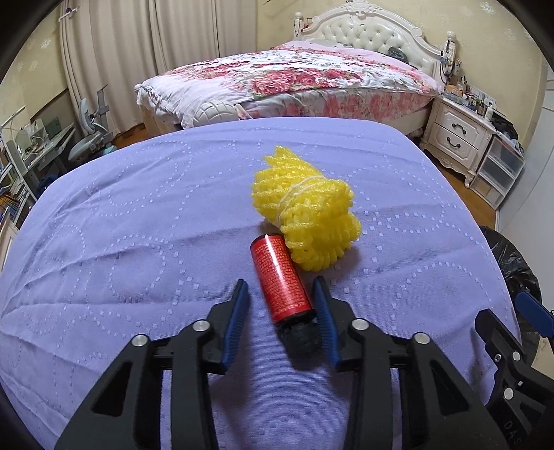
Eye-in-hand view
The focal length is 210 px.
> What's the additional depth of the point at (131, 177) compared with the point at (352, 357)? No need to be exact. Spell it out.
one hundred forty-seven millimetres
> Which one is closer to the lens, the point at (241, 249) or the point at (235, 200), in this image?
the point at (241, 249)
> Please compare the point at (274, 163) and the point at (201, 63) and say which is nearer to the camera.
the point at (274, 163)
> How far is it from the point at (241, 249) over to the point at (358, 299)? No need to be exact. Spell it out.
eighty-two millimetres
